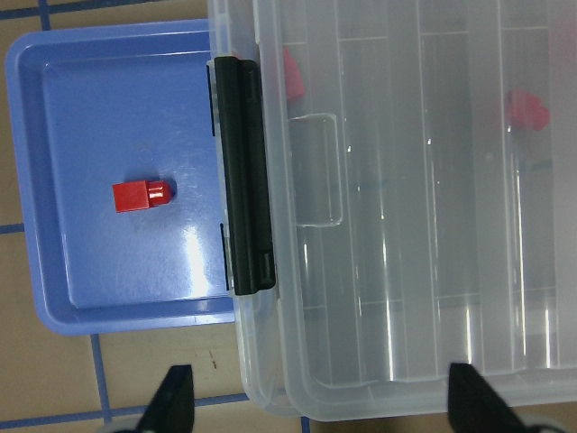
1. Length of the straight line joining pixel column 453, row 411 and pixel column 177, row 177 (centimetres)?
41 centimetres
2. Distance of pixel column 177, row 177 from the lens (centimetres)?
49 centimetres
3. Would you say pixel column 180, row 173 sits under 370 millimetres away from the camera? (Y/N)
N
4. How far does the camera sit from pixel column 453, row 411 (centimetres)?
14 centimetres
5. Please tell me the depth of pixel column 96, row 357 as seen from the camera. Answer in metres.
0.50 metres
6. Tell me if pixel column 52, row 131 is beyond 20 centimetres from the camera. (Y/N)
Y
